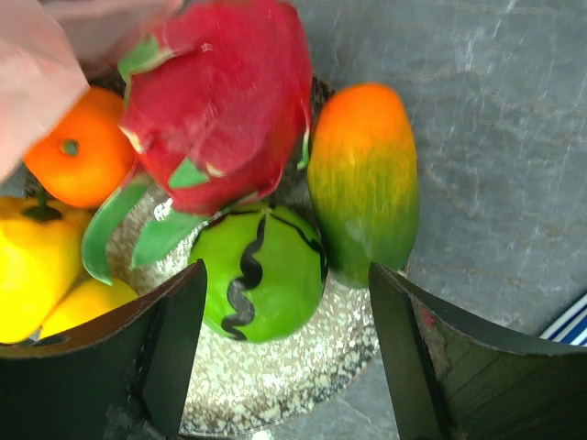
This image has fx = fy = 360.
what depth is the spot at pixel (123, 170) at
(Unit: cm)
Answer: 20.8
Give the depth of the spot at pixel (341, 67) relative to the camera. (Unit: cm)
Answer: 24.4
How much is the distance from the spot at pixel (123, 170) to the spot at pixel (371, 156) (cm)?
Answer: 14.1
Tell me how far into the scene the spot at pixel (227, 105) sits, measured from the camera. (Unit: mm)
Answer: 157
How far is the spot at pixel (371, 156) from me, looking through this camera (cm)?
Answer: 17.9
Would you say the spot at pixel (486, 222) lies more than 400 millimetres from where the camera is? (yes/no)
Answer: No
